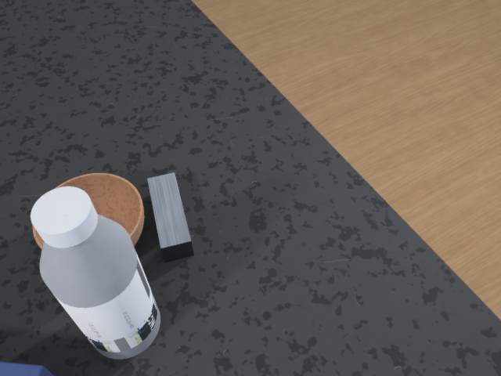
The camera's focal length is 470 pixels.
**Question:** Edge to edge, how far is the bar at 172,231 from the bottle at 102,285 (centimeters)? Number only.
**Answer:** 3.1

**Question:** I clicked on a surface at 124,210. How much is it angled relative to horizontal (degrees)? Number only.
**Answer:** 50

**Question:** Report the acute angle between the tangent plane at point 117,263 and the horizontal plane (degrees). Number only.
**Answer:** 65

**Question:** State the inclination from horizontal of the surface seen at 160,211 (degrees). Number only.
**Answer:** 0

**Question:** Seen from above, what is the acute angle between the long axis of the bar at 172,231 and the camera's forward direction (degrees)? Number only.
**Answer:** 15

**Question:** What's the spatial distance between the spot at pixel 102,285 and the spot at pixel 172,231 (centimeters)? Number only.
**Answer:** 12.4

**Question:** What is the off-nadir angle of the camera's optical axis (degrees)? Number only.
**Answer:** 38

